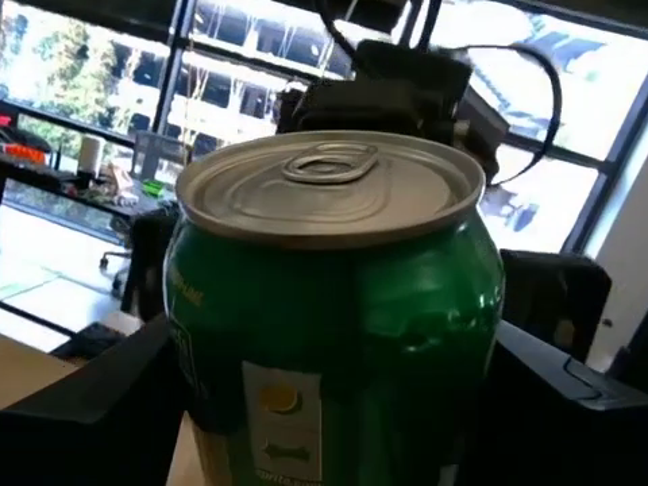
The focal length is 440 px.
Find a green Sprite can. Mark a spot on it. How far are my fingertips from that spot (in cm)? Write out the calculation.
Where the fingertips would meet: at (303, 323), depth ≈ 11.0 cm
Green Sprite can: at (335, 267), depth ≈ 6.3 cm
Ahead = object depth - fingertip depth = 6.3 - 11.0 = -4.7 cm
Right of the fingertips ≈ 0.0 cm
Down from the fingertips ≈ -1.6 cm
Total distance = √(ahead² + right² + down²) = √((-4.7)² + 0.0² + (-1.6)²) = 5.0 cm
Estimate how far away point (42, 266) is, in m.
2.901
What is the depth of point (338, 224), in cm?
6.4
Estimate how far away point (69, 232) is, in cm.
360.7
